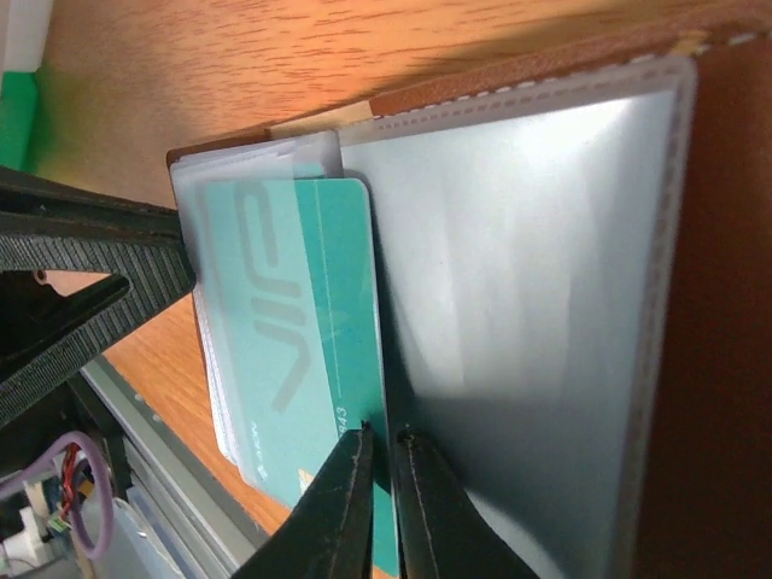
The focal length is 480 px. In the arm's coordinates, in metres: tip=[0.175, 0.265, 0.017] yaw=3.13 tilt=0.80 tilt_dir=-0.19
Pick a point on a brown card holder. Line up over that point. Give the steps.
Brown card holder: pixel (706, 515)
Where the gripper would land: (385, 454)
Gap right in the picture: about 0.052 m
Gap up in the picture: about 0.014 m, after correcting for the viewing angle (in raw pixels, the point is below the landing spot)
Picture right, in the arm's axes = (cos(yaw), sin(yaw)) = (cos(3.13), sin(3.13)) = (-1.000, 0.012)
Picture up, in the arm's axes = (-sin(yaw), cos(yaw)) = (-0.012, -1.000)
Move = gap right * picture right + gap up * picture up = 0.052 * (-1.000, 0.012) + 0.014 * (-0.012, -1.000) = (-0.052, -0.013) m
New position = tip + move = (0.175, 0.265) + (-0.052, -0.013) = (0.123, 0.252) m
Length of the move = sqrt((-0.052)^2 + (-0.013)^2) = 0.054 m
Already lined up (within 0.02 m)? 0.054 >= 0.02, so no
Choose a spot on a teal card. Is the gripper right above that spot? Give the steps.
Teal card: pixel (287, 270)
Where the gripper would land: (385, 454)
Gap right in the picture: about -0.023 m
Gap up in the picture: about 0.035 m
Picture right, in the arm's axes = (cos(yaw), sin(yaw)) = (cos(3.13), sin(3.13)) = (-1.000, 0.012)
Picture up, in the arm's axes = (-sin(yaw), cos(yaw)) = (-0.012, -1.000)
Move = gap right * picture right + gap up * picture up = -0.023 * (-1.000, 0.012) + 0.035 * (-0.012, -1.000) = (0.023, -0.035) m
New position = tip + move = (0.175, 0.265) + (0.023, -0.035) = (0.198, 0.230) m
Length of the move = sqrt(0.023^2 + (-0.035)^2) = 0.042 m
Lined up (within 0.02 m)? 0.042 >= 0.02, so no
